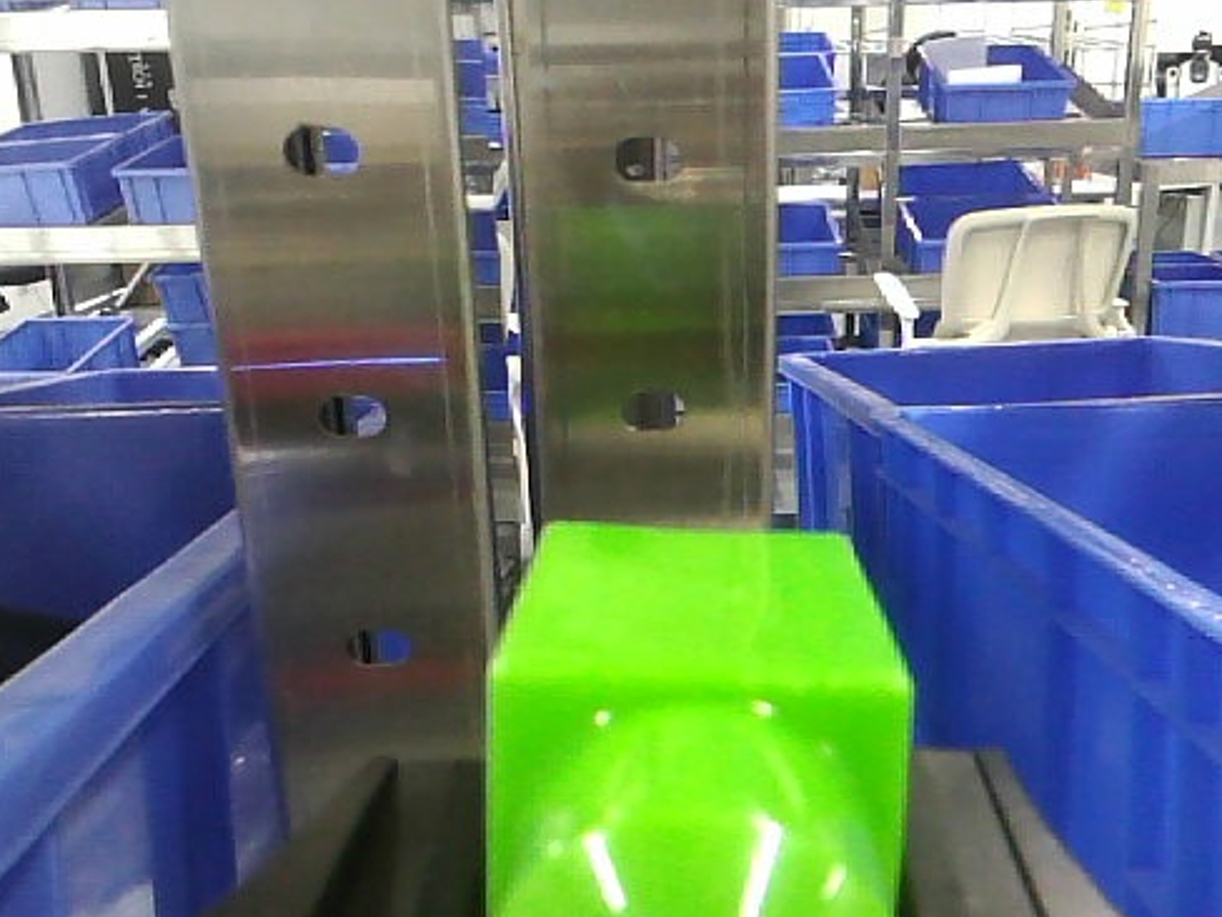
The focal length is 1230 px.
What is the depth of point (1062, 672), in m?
0.367
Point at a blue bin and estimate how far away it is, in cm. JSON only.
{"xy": [1193, 627], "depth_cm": 27.8}
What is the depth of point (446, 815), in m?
0.106
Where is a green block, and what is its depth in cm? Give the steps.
Pixel: (704, 665)
Edge pixels: (485, 829), (904, 833)
Size in the image = √((904 − 485)² + (833 − 829)²) = 419 px
True size ≈ 3.1 cm
Depth = focal length × true size ÷ size in the image = 1230 × 3.1 ÷ 419 = 9.1 cm
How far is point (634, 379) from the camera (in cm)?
24.5
